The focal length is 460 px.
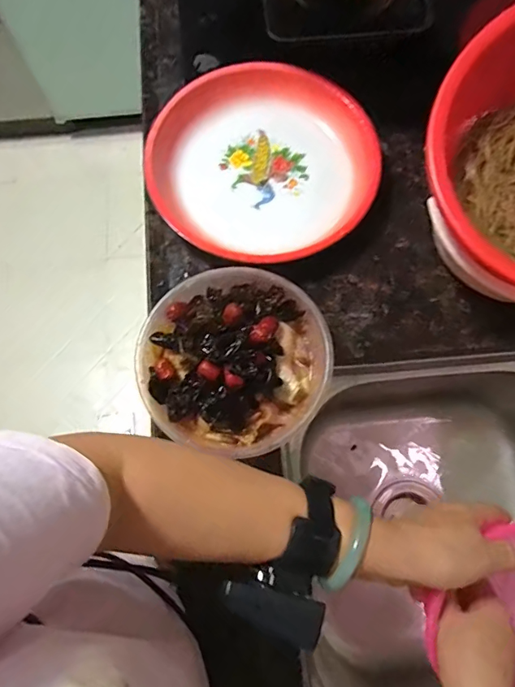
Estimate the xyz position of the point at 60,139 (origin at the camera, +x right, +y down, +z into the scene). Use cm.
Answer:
(-67.4, -69.9, 158.1)

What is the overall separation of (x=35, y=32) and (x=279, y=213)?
130.7 cm

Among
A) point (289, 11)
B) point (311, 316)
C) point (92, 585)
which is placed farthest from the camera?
point (289, 11)

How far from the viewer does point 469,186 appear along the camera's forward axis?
0.49 meters

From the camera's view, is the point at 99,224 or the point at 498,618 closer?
the point at 498,618

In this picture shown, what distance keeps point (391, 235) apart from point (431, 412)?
0.27 meters

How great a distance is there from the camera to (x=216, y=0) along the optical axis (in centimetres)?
63.6

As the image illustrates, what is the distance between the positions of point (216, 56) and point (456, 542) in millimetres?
657

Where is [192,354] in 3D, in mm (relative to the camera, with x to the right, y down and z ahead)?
(-62, 10, 438)

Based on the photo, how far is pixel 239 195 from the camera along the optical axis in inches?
22.32

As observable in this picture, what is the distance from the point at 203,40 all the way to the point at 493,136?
0.41 m

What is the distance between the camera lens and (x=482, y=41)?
0.43m

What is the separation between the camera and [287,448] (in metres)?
0.51

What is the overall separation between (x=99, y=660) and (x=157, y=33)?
0.75 meters

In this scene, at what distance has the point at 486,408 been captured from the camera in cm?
64.7

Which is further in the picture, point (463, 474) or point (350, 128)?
point (463, 474)

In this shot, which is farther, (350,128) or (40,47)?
(40,47)

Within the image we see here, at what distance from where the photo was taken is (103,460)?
0.869 ft

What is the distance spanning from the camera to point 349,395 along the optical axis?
63.6cm

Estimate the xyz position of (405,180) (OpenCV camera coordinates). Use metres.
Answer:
(0.186, -0.205, 0.580)

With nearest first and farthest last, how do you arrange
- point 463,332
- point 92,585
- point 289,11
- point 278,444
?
point 92,585, point 278,444, point 463,332, point 289,11

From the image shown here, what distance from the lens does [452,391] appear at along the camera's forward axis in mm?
647

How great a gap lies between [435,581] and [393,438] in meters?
0.36
